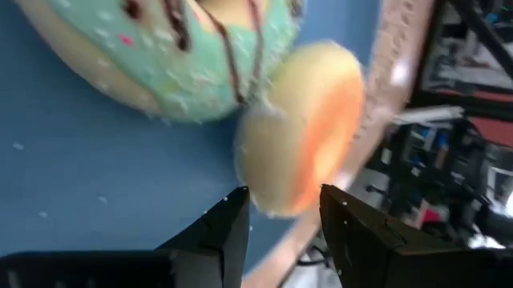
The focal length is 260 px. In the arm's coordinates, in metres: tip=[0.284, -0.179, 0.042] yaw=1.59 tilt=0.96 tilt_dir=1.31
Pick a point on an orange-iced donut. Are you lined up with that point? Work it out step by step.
Orange-iced donut: at (300, 129)
Spot straight below the gripper: (274, 188)
Offset right in the picture: about 0.009 m
Offset up in the picture: about 0.026 m
Picture right, in the arm's axes = (cos(yaw), sin(yaw)) = (cos(1.59), sin(1.59)) = (-0.019, 1.000)
Picture up, in the arm's axes = (-sin(yaw), cos(yaw)) = (-1.000, -0.019)
Move = offset right * picture right + offset up * picture up = 0.009 * (-0.019, 1.000) + 0.026 * (-1.000, -0.019) = (-0.026, 0.009) m
Target = tip + move = (0.284, -0.179) + (-0.026, 0.009) = (0.258, -0.170) m
Length of the move = sqrt((-0.026)^2 + 0.009^2) = 0.028 m
Lined up (within 0.02 m)? 0.028 >= 0.02, so no
